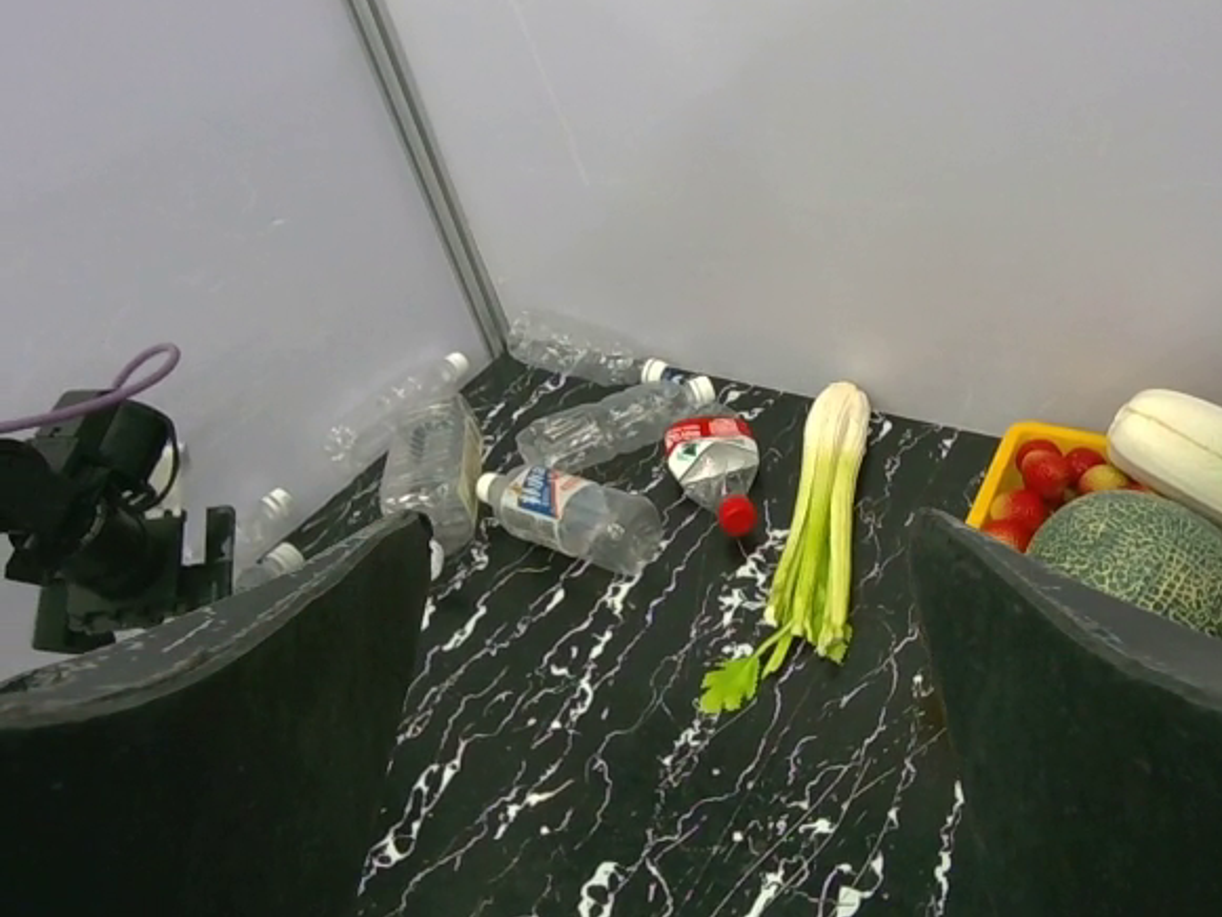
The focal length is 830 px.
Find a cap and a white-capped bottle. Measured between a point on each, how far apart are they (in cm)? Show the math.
Cap: pixel (737, 514), depth ~ 72.7 cm
White-capped bottle: pixel (573, 514), depth ~ 73.0 cm
Offset across the image ~ 14.5 cm
Depth offset = 73.0 - 72.7 = 0.3 cm
Distance = sqrt(offset across the image**2 + depth offset**2) = sqrt(14.5**2 + 0.3**2) = 14.5 cm
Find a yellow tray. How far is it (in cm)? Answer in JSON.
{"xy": [1002, 476], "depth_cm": 66.6}
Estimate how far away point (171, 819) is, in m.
0.07
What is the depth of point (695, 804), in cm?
56.6
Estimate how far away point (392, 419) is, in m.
0.97
